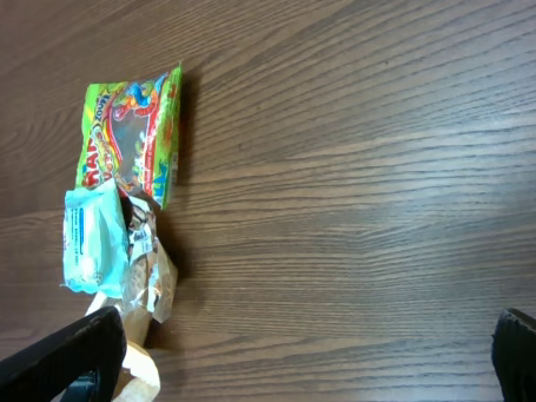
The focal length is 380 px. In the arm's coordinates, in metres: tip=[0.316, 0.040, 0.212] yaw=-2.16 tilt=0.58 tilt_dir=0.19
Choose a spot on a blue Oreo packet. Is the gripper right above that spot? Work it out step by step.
Blue Oreo packet: at (96, 241)
Going straight down, the gripper lands at: (428, 226)
Error right in the picture ≈ -0.332 m
Error up in the picture ≈ -0.031 m
Picture right, in the arm's axes = (cos(yaw), sin(yaw)) = (cos(-2.16), sin(-2.16)) = (-0.556, -0.831)
Picture up, in the arm's axes = (-sin(yaw), cos(yaw)) = (0.831, -0.556)
Move = error right × picture right + error up × picture up = -0.332 × (-0.556, -0.831) + (-0.031) × (0.831, -0.556) = (0.159, 0.293) m
New position = tip + move = (0.316, 0.040) + (0.159, 0.293) = (0.475, 0.333) m
Length of the move = √(0.159² + 0.293²) = 0.333 m
Lined up (within 0.02 m)? 0.333 ≥ 0.02, so no
